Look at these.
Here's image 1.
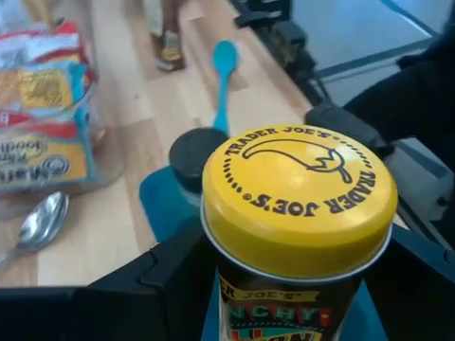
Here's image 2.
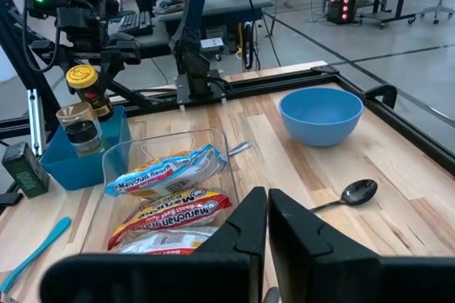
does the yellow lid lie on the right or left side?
left
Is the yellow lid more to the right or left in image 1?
right
